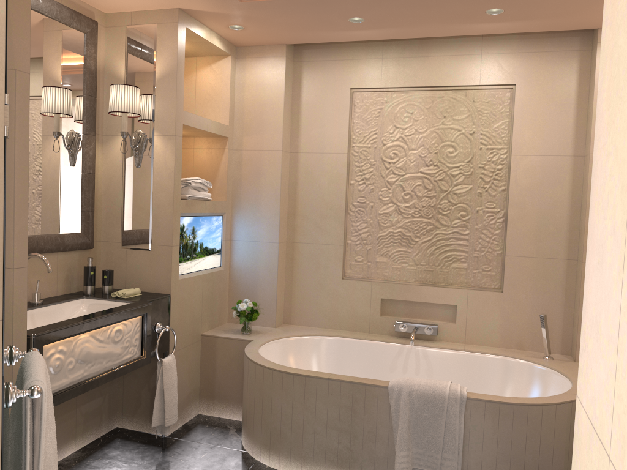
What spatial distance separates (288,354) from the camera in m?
3.57

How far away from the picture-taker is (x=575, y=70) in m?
3.32

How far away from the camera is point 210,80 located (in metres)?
3.80

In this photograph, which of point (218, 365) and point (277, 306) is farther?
point (277, 306)

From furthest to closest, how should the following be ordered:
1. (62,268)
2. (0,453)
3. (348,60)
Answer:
(348,60) → (62,268) → (0,453)

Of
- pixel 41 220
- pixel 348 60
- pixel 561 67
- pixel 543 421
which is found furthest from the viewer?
pixel 348 60

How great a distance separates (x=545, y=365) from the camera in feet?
10.4

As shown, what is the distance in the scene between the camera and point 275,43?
3690 millimetres

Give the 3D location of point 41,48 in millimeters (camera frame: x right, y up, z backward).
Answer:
(-1382, 949, -2763)

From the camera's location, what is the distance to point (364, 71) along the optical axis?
3701 mm

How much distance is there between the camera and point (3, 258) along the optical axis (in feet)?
3.32

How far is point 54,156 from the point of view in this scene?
288cm

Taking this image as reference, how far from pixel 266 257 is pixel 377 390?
1.44 metres

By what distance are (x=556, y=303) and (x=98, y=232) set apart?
2.86 meters

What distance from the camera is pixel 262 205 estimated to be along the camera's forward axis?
3802mm

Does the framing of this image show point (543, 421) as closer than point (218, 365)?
Yes

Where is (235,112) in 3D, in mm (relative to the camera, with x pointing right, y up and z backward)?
(-551, 863, -3835)

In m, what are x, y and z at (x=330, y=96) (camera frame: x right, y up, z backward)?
(0.12, 0.96, -3.78)

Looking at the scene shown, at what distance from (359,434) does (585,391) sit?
2180 millimetres

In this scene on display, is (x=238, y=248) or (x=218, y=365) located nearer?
(x=218, y=365)

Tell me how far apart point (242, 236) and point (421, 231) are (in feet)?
4.09

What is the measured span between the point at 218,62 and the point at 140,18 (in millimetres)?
707

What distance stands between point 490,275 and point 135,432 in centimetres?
243
